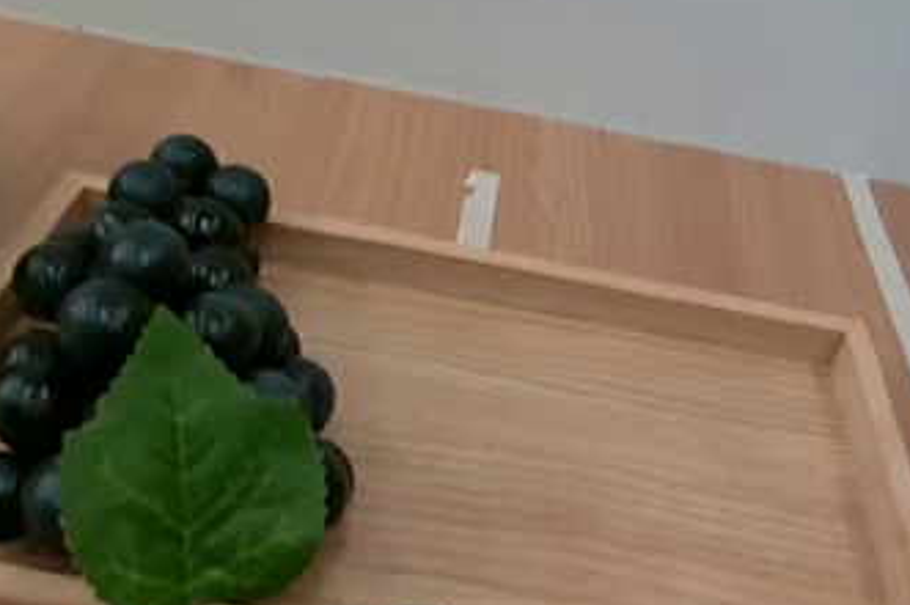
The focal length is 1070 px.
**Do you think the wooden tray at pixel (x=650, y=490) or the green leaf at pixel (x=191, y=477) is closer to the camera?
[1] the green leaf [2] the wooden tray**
[1]

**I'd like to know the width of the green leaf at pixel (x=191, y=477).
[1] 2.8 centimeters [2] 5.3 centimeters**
[2]

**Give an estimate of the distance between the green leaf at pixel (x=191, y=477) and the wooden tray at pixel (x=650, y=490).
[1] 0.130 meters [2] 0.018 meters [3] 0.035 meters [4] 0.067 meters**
[1]

